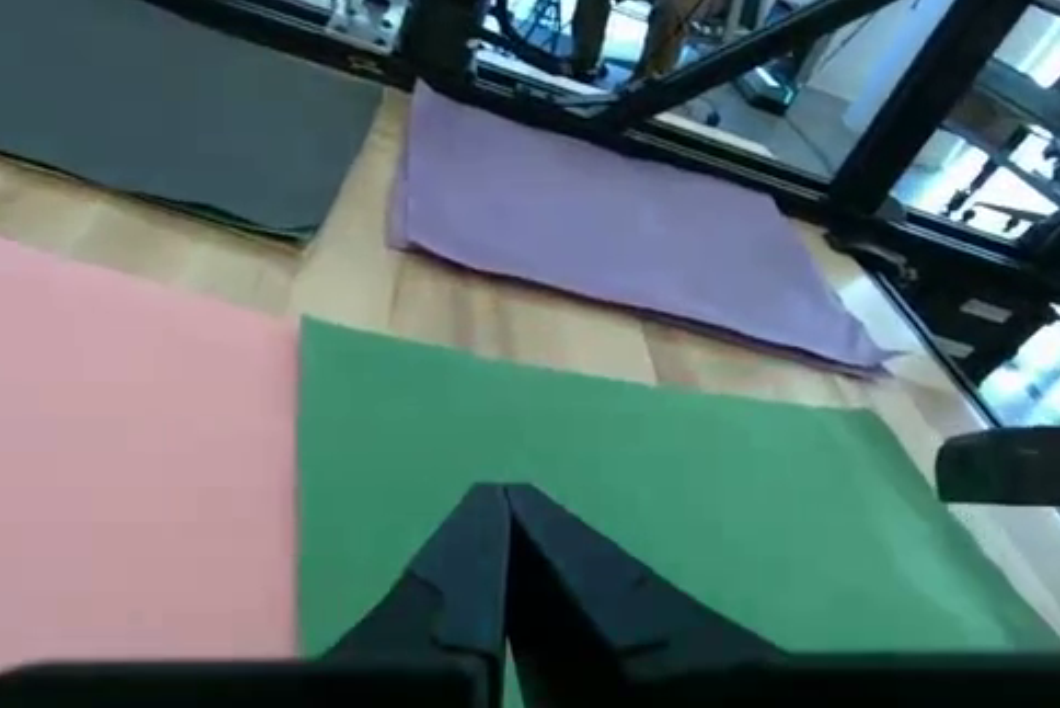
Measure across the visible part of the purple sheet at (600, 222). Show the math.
Actual size ≈ 29.9 cm
Edges: (404, 163), (836, 293)
Size in the image = sqrt((836 - 404)^2 + (293 - 163)^2) = 451 px
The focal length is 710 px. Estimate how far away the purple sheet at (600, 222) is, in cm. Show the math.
Distance = focal length * actual size / size in the image = 710 * 29.9 / 451 = 47.1 cm
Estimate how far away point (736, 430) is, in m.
0.330
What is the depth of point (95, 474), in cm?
21.1
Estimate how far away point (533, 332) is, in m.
0.339
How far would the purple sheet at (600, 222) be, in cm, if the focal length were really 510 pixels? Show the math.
Distance = focal length * actual size / size in the image = 510 * 29.9 / 451 = 33.8 cm
